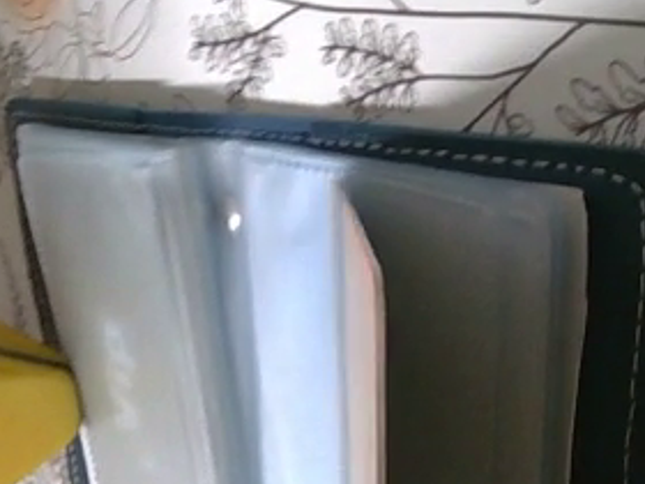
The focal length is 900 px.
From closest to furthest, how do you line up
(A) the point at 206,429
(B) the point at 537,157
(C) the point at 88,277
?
(B) the point at 537,157 → (A) the point at 206,429 → (C) the point at 88,277

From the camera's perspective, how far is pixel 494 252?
105 millimetres

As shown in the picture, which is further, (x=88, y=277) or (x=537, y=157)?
(x=88, y=277)

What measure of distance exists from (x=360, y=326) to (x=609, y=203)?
0.035 m

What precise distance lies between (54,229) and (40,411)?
3.8cm

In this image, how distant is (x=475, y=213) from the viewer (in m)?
0.106

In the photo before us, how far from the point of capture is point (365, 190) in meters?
0.120

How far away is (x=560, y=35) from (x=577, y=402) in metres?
0.042

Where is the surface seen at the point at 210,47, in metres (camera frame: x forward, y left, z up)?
(0.153, 0.018, 0.032)

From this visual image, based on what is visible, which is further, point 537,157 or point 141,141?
point 141,141

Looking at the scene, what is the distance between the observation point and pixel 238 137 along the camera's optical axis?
0.486ft

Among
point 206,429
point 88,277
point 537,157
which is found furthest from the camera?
point 88,277

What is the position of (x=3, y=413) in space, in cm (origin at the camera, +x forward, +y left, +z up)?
(18.2, 6.4, -3.5)

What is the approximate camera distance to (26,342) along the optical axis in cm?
20.3

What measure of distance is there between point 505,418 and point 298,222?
0.043 m

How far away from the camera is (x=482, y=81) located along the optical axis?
0.363 ft

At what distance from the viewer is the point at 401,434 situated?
120mm

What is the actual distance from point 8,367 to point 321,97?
9.6cm

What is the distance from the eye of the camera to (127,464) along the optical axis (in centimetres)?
18.4

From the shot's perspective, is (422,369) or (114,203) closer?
(422,369)

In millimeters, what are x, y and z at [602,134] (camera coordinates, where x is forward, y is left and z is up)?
(99, -31, 12)

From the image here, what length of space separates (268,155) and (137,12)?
0.163ft

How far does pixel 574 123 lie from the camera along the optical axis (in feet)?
0.334
